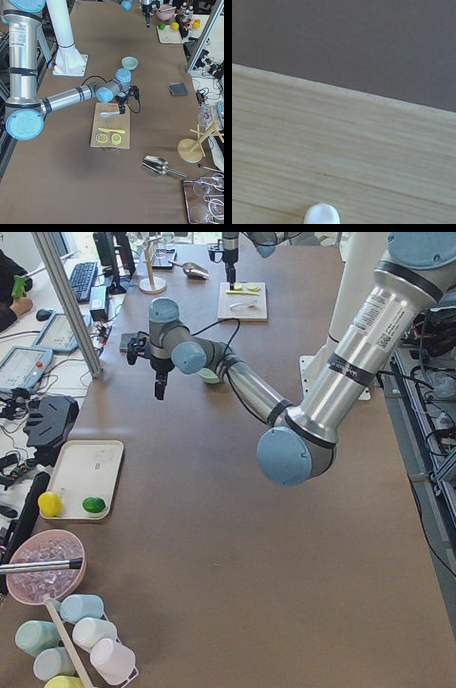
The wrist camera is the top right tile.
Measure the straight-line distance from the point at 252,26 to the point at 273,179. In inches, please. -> 3.1 inches
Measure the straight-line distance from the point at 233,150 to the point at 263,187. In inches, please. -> 0.9 inches
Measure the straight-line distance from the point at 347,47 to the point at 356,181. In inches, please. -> 2.6 inches
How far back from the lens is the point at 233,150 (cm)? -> 22.1 centimeters
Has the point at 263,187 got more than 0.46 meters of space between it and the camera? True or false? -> false
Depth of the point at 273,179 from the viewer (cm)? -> 22.2 centimeters
